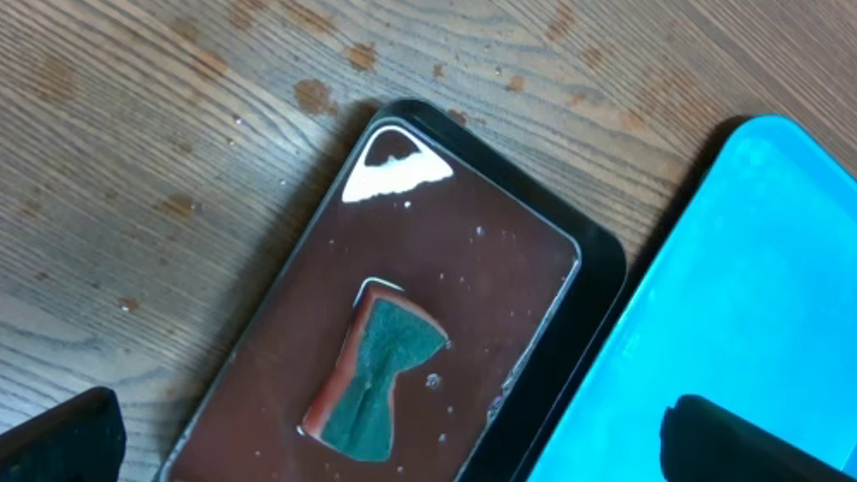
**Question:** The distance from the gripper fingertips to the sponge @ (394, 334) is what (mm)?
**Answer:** About 232 millimetres

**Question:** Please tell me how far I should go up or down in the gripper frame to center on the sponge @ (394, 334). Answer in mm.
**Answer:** 130 millimetres down

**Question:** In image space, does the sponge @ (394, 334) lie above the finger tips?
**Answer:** Yes

